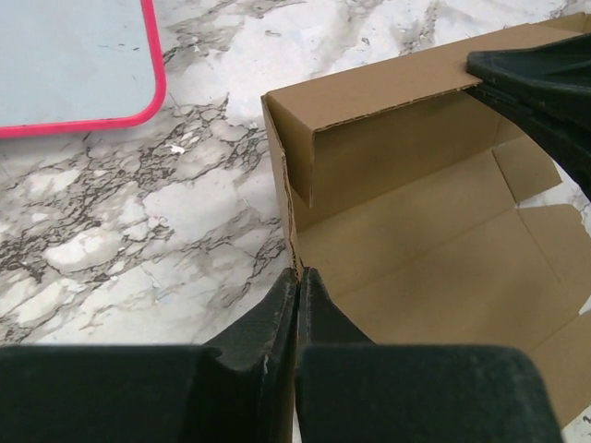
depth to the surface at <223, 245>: 25.1 centimeters.
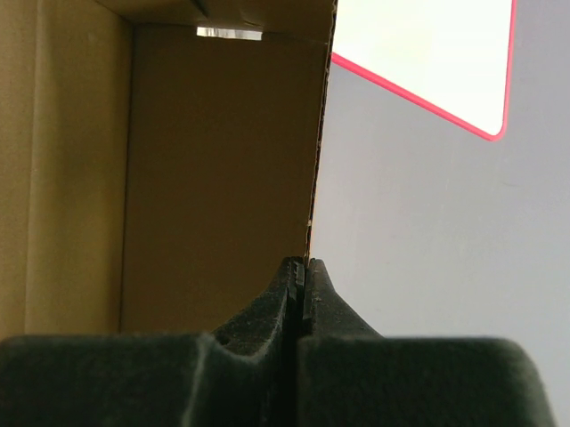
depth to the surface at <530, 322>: 57.5 centimeters.
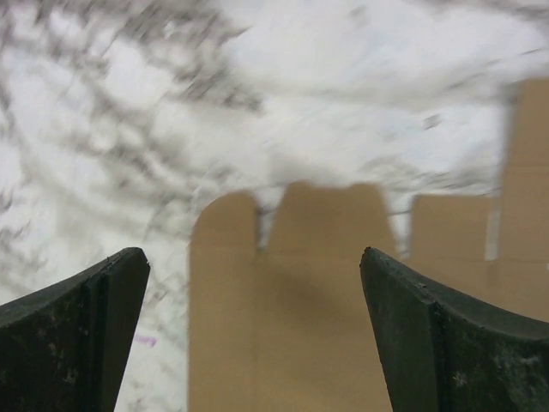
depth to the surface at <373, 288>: 13.3 centimeters.
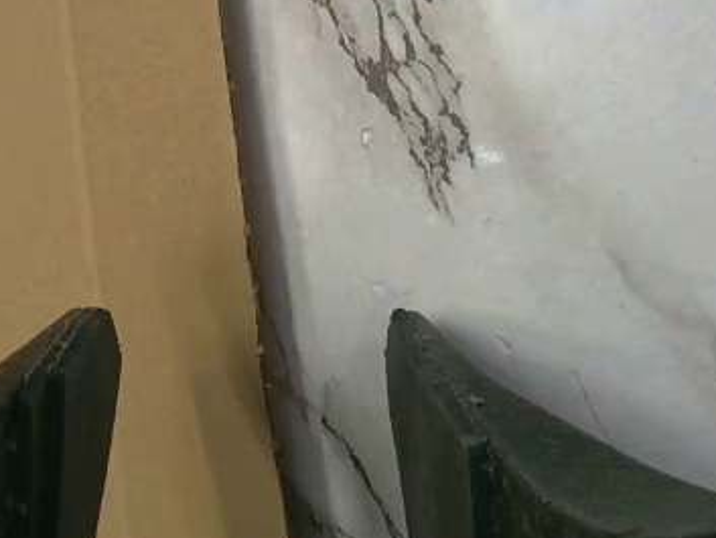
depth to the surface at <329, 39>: 15.9 centimeters.
